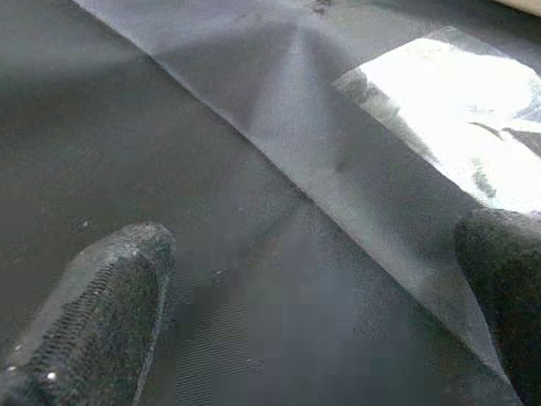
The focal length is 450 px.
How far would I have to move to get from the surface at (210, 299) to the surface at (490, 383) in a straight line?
Approximately 6.3 centimetres.
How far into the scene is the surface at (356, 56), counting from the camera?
Approximately 14.2 centimetres.
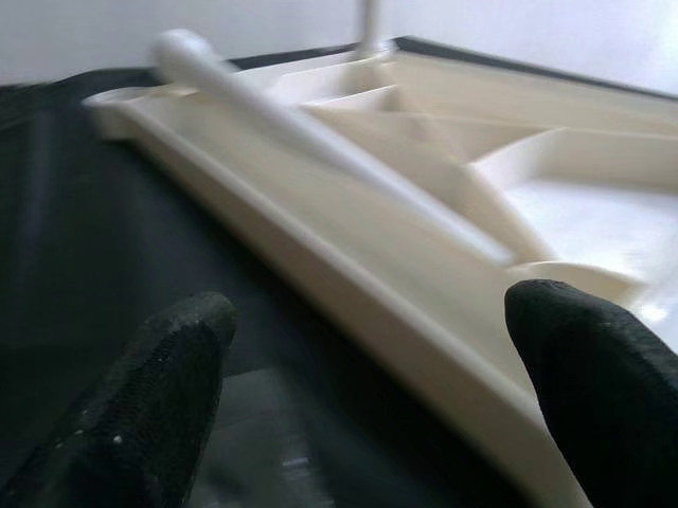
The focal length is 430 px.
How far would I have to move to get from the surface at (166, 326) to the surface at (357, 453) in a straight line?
Approximately 10.6 centimetres.
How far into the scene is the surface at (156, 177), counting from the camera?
Approximately 33.6 centimetres.
